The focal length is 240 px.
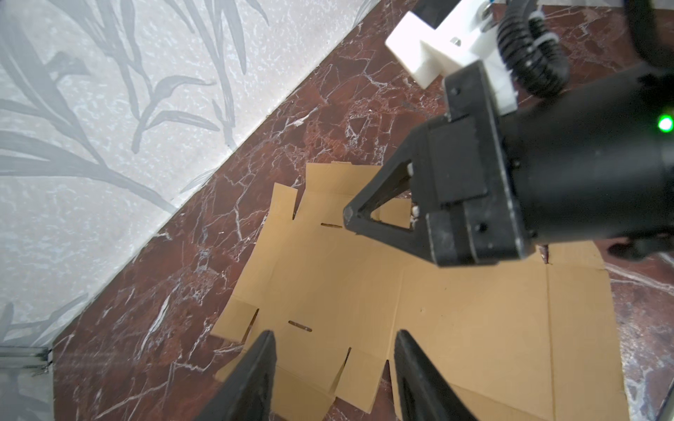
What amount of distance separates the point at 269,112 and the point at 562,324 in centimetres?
64.5

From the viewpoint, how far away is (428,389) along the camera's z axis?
2.53 inches

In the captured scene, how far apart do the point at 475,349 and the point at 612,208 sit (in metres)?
0.24

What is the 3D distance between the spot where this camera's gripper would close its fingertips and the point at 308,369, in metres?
0.26

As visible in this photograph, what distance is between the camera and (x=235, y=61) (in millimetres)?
527

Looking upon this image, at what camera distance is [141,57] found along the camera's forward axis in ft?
1.39

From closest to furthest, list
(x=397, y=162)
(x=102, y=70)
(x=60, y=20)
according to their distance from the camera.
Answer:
(x=397, y=162), (x=60, y=20), (x=102, y=70)

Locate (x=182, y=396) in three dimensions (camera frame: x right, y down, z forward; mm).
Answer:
(-224, 256, 345)

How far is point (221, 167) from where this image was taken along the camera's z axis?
56.3 cm

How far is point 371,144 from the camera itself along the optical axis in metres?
0.44

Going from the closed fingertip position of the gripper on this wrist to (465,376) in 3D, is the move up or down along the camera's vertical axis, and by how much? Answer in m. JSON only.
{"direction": "down", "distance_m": 0.113}

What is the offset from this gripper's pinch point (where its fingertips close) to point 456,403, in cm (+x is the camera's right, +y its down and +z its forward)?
(3.1, -0.5, -3.4)

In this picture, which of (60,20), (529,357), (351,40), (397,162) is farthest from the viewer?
(351,40)

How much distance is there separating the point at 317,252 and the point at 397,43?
11.46 inches

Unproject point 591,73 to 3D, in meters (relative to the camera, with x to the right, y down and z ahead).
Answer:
(0.383, -0.190, 0.354)

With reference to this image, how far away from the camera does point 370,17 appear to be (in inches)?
25.34

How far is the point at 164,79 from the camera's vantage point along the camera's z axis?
45.9 cm

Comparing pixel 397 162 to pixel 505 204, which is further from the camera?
pixel 397 162

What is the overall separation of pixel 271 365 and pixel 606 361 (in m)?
0.31

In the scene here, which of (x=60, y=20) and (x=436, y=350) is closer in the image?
(x=436, y=350)

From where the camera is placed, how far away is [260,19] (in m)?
0.52

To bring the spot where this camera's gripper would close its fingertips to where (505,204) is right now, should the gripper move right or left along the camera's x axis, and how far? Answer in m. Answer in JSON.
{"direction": "right", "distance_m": 0.053}

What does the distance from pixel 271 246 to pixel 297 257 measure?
0.187ft

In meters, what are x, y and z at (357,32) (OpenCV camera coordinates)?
(0.057, -0.439, 0.629)

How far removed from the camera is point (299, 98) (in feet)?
1.91

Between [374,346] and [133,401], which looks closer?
[374,346]

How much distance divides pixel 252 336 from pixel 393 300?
0.21 m
